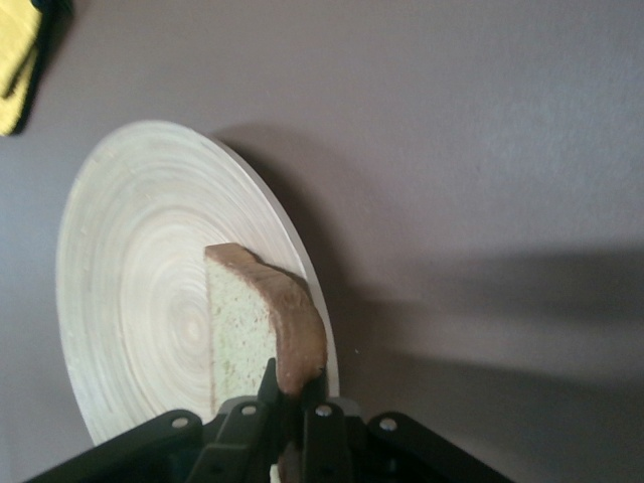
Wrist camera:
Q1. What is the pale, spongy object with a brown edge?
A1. It is a slice of bread.

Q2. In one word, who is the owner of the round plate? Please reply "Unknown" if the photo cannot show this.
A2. Unknown

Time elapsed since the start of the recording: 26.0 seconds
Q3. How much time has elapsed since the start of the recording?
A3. The time elapsed since the start of the recording is 26.0 seconds.

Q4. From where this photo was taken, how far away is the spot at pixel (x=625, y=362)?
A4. About 15.5 centimetres.

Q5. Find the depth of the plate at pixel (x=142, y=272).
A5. About 32.5 centimetres.

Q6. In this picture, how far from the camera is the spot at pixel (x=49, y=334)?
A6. About 48.8 centimetres.

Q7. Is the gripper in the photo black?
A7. Yes, the gripper is black.

